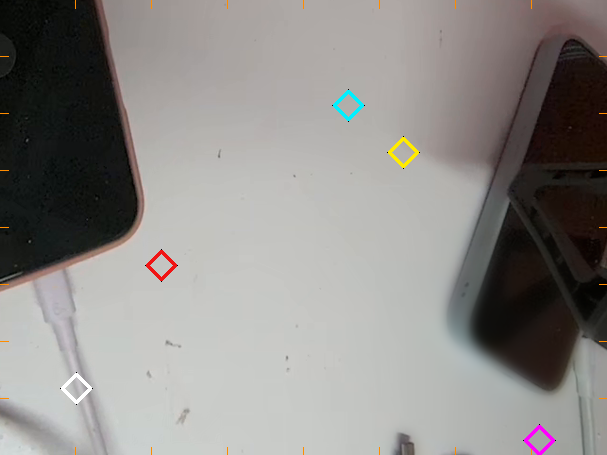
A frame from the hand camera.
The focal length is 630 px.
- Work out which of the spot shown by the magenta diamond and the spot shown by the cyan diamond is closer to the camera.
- I'd say the spot shown by the cyan diamond.
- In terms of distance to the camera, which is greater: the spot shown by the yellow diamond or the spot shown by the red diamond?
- The spot shown by the yellow diamond is deeper.
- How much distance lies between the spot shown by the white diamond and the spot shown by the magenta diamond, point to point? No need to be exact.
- My estimate is 0.24 metres.
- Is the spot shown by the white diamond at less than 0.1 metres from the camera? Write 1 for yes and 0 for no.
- 0
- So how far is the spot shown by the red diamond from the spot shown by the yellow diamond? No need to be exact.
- I'd say 0.12 metres.
